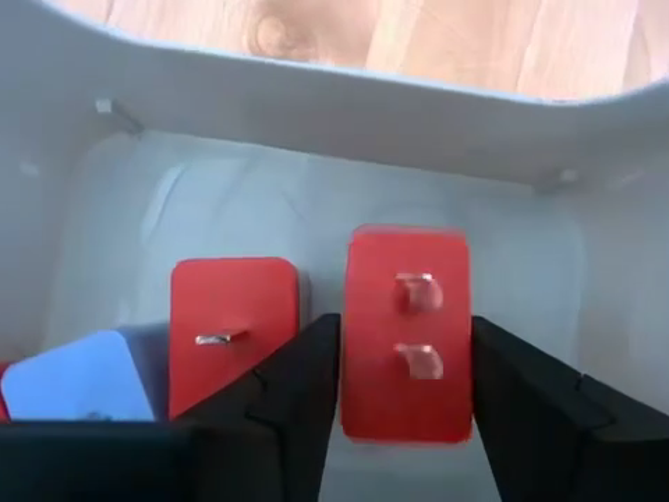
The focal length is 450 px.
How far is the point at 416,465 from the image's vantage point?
0.491 feet

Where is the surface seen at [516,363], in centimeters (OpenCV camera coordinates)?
(3.2, 2.0, 7.7)

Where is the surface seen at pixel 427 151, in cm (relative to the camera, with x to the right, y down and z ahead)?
(3.0, -3.2, 14.3)

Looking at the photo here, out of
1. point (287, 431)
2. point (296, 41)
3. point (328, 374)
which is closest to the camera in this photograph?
point (287, 431)

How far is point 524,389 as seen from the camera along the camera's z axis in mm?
72

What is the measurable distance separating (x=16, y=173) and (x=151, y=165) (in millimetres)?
39

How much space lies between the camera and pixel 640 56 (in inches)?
6.41

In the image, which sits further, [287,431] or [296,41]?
[296,41]

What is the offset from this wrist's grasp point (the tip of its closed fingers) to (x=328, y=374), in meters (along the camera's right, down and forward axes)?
(-0.017, 0.003, -0.023)

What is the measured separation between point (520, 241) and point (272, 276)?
0.098m

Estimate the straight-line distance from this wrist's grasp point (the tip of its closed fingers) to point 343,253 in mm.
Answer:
54

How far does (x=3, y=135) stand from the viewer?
0.419 feet

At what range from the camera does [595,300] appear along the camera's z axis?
147 mm

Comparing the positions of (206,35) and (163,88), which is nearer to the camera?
(163,88)

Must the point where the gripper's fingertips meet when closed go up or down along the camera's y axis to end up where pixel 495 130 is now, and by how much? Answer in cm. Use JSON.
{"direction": "up", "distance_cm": 5.3}

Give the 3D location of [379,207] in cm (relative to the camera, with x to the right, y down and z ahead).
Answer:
(1.6, -1.5, 15.9)

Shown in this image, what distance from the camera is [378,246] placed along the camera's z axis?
0.098 metres

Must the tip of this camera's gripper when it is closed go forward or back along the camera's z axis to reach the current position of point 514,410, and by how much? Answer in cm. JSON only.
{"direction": "back", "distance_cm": 3.3}

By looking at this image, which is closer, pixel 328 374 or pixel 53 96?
pixel 328 374

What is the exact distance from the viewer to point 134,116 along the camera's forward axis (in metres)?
0.154

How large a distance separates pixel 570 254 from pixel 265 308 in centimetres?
11.5

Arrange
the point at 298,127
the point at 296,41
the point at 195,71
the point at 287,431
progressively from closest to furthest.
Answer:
the point at 287,431 → the point at 195,71 → the point at 298,127 → the point at 296,41

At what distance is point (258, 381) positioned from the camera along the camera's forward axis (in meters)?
0.071

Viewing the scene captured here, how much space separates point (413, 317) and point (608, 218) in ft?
0.290

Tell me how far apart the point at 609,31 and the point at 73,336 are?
22.2 cm

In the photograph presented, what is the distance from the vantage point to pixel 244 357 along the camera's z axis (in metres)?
0.101

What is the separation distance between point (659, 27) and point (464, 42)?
0.075 m
